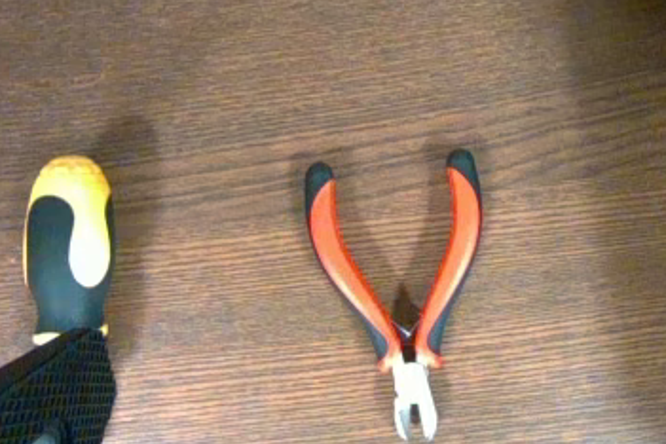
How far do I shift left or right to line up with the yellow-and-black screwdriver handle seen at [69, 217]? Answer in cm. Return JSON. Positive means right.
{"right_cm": -11.7}
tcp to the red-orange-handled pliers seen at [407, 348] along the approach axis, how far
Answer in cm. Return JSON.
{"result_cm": 10.3}
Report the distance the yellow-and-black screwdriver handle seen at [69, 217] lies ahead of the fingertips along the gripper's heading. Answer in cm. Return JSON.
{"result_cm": 11.0}
